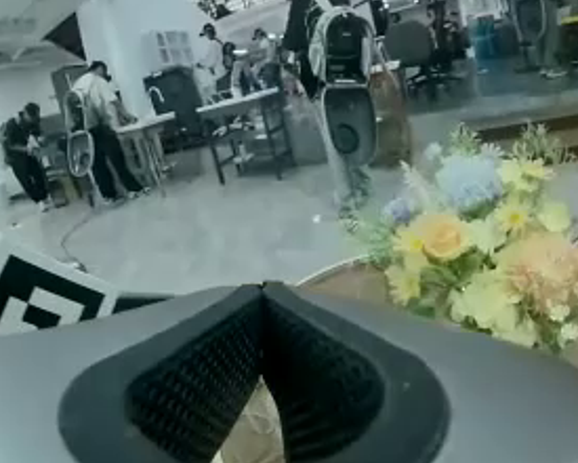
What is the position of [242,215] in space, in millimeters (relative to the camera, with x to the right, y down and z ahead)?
(-324, -104, 2246)

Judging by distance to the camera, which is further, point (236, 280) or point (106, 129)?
point (106, 129)

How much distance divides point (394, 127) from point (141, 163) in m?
2.711

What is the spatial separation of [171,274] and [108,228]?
1235 millimetres

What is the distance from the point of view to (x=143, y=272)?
5.849 ft

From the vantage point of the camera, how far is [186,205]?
267.2cm

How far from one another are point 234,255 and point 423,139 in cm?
179.3

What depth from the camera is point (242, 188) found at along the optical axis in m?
2.766

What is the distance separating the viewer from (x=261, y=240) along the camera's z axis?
1.868 metres

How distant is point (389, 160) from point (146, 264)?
1.924m

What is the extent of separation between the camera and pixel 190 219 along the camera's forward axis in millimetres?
2374

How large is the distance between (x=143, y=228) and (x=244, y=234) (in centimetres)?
95.0

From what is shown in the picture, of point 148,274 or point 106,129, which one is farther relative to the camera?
point 106,129

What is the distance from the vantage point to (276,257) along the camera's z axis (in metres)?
1.678

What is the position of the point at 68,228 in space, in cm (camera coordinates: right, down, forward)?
(-211.2, 8.5, 272.9)

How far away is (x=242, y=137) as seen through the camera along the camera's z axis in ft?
9.930

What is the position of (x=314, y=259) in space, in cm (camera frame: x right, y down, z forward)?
(12.1, 13.8, 158.1)

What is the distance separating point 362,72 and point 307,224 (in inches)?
36.45

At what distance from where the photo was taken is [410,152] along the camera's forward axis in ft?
7.823

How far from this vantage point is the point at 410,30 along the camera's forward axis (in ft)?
7.783
